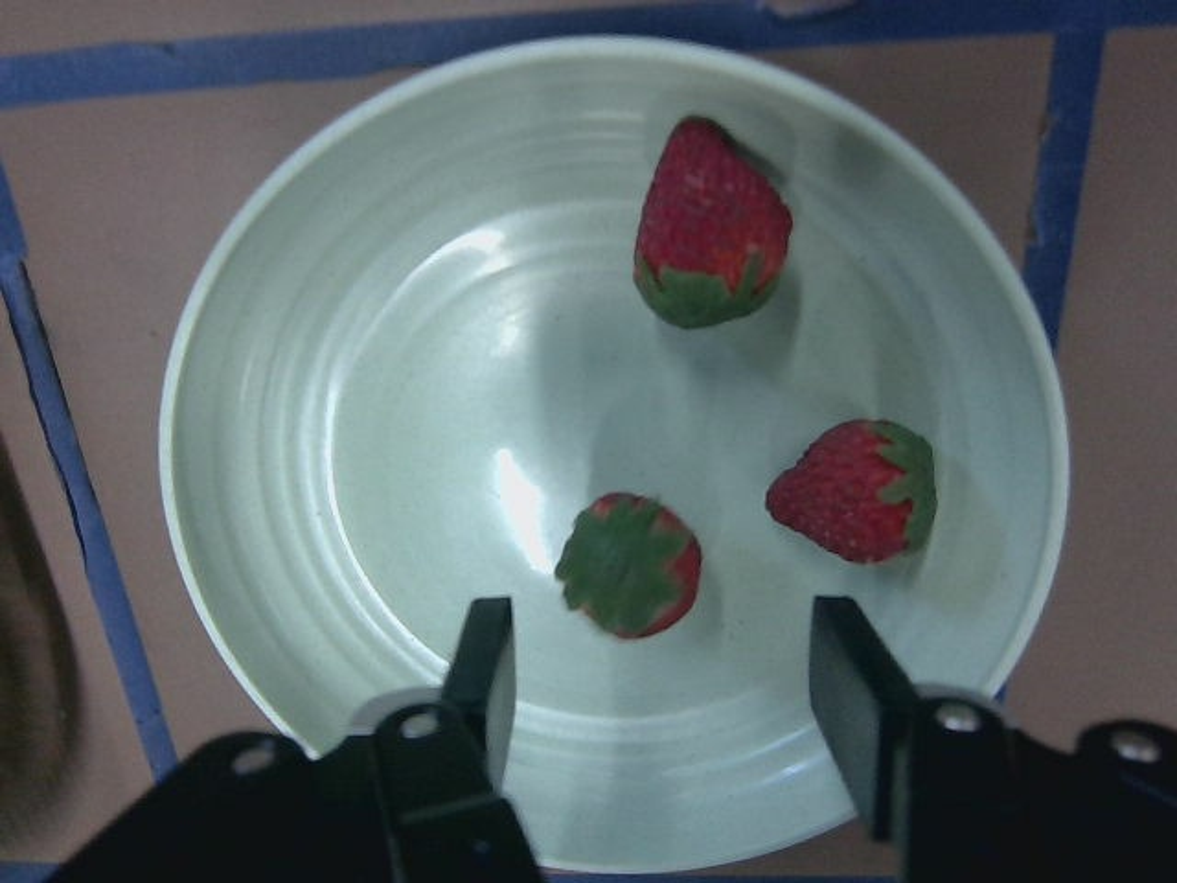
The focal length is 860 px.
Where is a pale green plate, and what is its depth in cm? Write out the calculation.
Position in the image: (278, 424)
Edge pixels: (216, 247), (1024, 645)
Size in the image = √((1024 - 216)² + (645 - 247)²) = 901 px
True size ≈ 19.0 cm
Distance from the camera = focal length × true size / size in the image = 860 × 19.0 / 901 = 18.1 cm
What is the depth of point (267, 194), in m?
0.164
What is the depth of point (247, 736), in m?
0.106
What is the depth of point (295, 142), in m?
0.184
